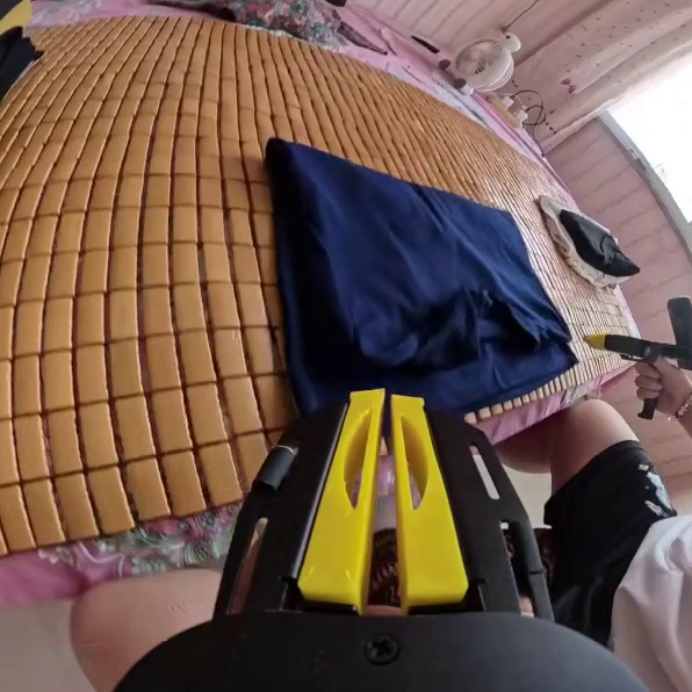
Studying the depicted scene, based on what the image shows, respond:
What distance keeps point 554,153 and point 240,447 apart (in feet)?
6.790

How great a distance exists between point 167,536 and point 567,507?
44.9 cm

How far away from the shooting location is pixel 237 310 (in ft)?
0.725

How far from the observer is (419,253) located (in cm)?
33.8

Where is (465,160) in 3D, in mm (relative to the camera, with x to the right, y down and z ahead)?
(216, -368, 560)

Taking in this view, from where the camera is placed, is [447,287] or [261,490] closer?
[261,490]

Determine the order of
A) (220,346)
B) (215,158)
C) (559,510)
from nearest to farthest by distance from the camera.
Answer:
(220,346) → (215,158) → (559,510)

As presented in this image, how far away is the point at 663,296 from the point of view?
3.510ft

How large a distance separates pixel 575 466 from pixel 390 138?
1.863ft

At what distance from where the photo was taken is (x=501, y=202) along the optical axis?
568 millimetres

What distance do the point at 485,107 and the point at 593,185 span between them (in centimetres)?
82.9

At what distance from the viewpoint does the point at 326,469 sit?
0.275 ft

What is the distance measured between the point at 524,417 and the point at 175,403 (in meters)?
0.371

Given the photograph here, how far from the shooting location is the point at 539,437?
19.68 inches

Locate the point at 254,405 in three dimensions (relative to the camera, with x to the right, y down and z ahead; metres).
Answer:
(-0.057, 0.036, 0.199)

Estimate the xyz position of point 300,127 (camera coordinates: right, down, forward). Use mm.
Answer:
(-63, -266, 355)

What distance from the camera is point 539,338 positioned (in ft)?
1.186

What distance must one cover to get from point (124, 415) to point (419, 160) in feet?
1.668

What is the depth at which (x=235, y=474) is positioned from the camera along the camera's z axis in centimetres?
17.6

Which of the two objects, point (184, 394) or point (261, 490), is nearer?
point (261, 490)

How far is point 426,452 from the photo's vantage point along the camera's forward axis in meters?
0.088

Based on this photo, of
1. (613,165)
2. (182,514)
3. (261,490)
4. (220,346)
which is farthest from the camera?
(613,165)

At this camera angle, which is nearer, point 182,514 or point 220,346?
point 182,514
